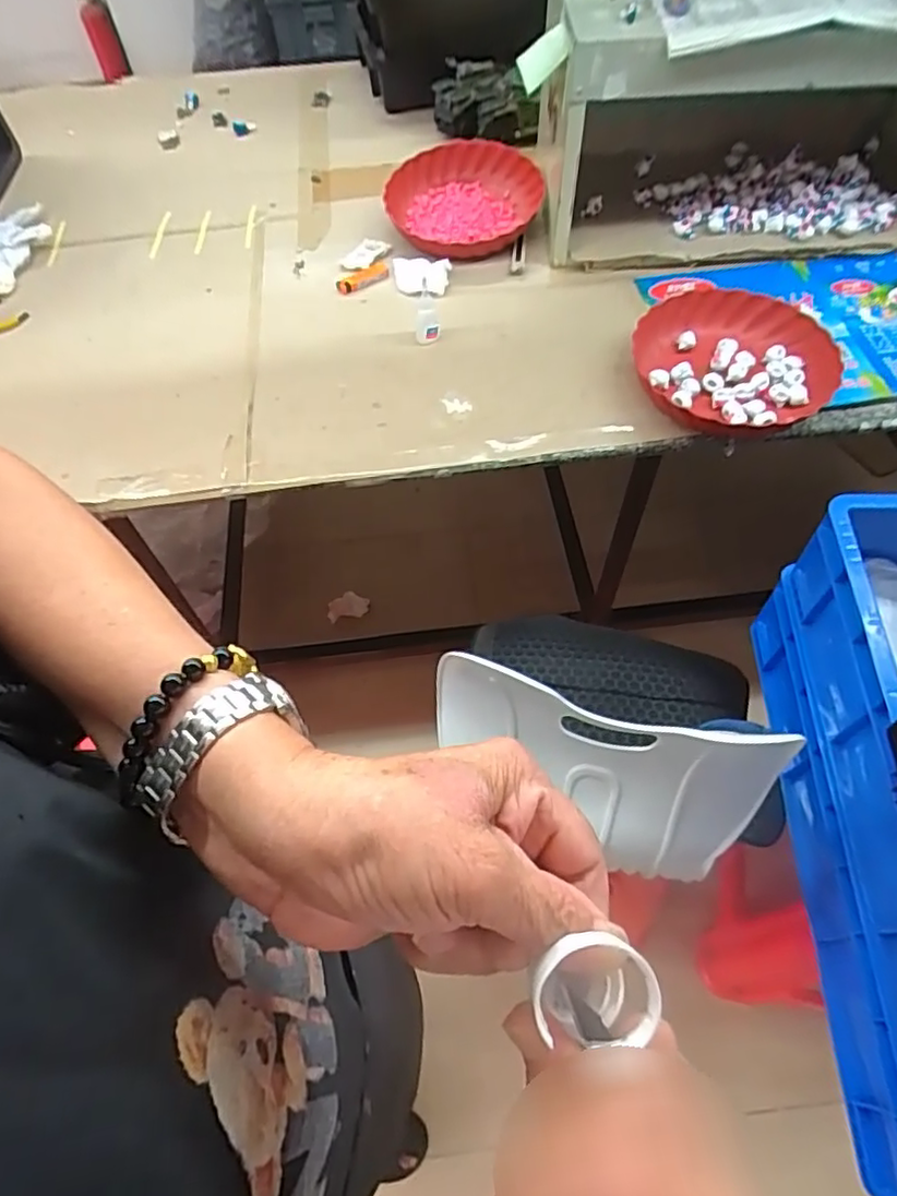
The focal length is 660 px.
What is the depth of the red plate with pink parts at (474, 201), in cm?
108.1
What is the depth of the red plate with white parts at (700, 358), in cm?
85.4
